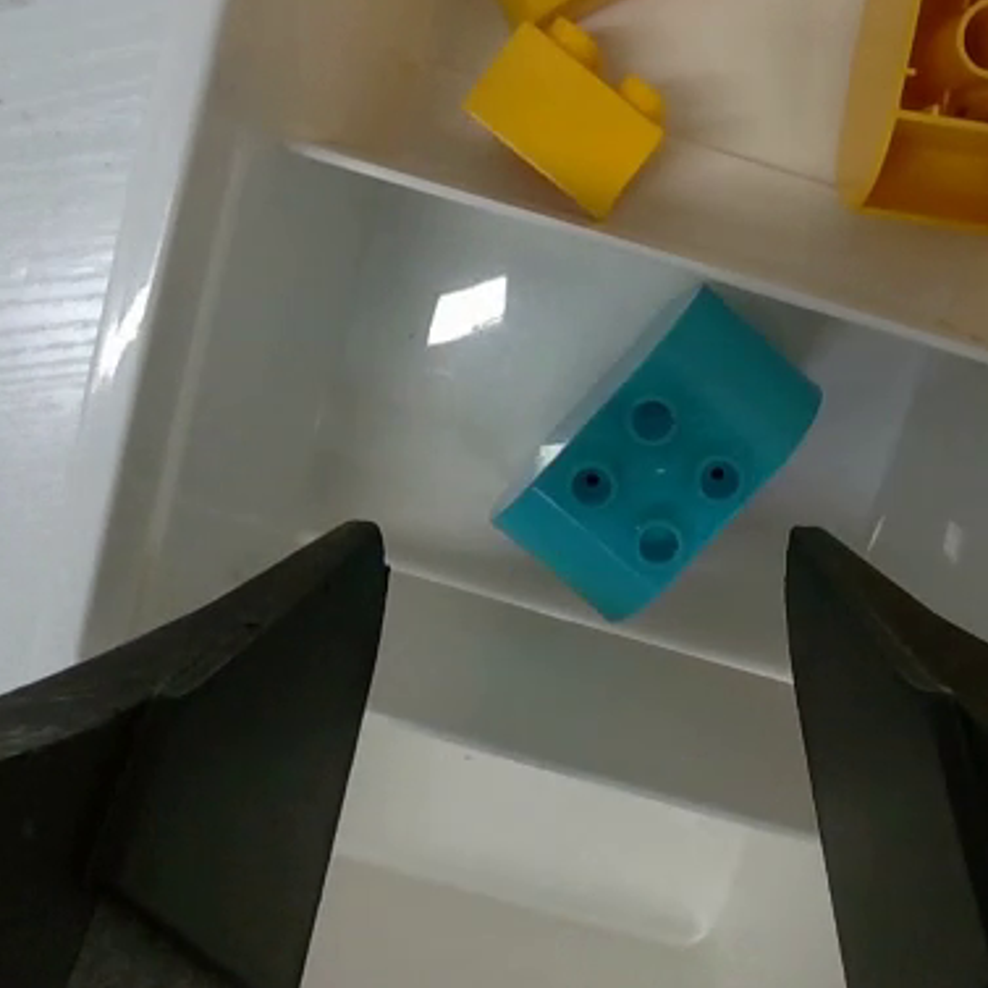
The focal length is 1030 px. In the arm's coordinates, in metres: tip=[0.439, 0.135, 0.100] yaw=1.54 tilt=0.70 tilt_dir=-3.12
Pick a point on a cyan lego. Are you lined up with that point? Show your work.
Cyan lego: at (693, 423)
Spot straight below the gripper: (598, 489)
Gap right in the image ≈ 0.017 m
Gap up in the image ≈ 0.012 m
Image right, in the arm's axes = (cos(yaw), sin(yaw)) = (cos(1.54), sin(1.54)) = (0.031, 1.000)
Image up, in the arm's axes = (-sin(yaw), cos(yaw)) = (-1.000, 0.031)
Move = gap right × image right + gap up × image up = 0.017 × (0.031, 1.000) + 0.012 × (-1.000, 0.031) = (-0.011, 0.017) m
New position = tip + move = (0.439, 0.135) + (-0.011, 0.017) = (0.428, 0.152) m
Distance to move = √((-0.011)² + 0.017²) = 0.02025 m
Lined up (within 0.02 m)? 0.02025 ≥ 0.02, so no
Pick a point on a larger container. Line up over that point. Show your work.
Larger container: at (362, 313)
Spot straight below the gripper: (598, 489)
Gap right in the image ≈ -0.053 m
Gap up in the image ≈ 0.027 m
Image right, in the arm's axes = (cos(yaw), sin(yaw)) = (cos(1.54), sin(1.54)) = (0.031, 1.000)
Image up, in the arm's axes = (-sin(yaw), cos(yaw)) = (-1.000, 0.031)
Move = gap right × image right + gap up × image up = -0.053 × (0.031, 1.000) + 0.027 × (-1.000, 0.031) = (-0.029, -0.052) m
New position = tip + move = (0.439, 0.135) + (-0.029, -0.052) = (0.410, 0.083) m
Distance to move = √((-0.029)² + (-0.052)²) = 0.060 m
Lined up before moving (within 0.02 m)? 0.060 ≥ 0.02, so no
